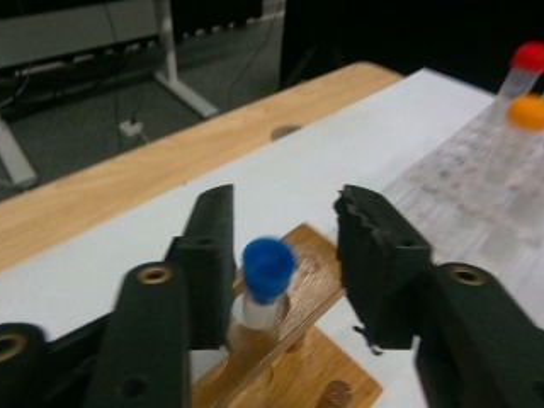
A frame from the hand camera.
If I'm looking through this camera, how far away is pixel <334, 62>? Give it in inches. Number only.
57.7
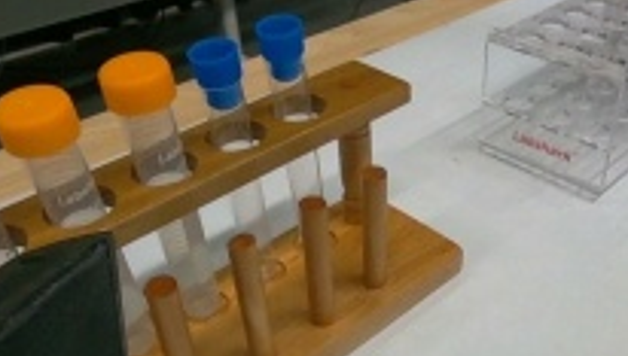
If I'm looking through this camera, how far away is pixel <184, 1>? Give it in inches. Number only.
90.5
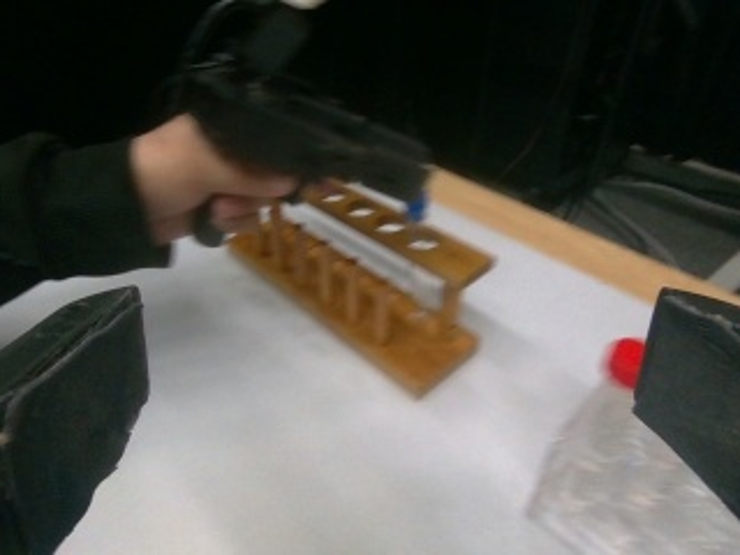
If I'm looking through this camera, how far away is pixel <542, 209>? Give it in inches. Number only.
69.2
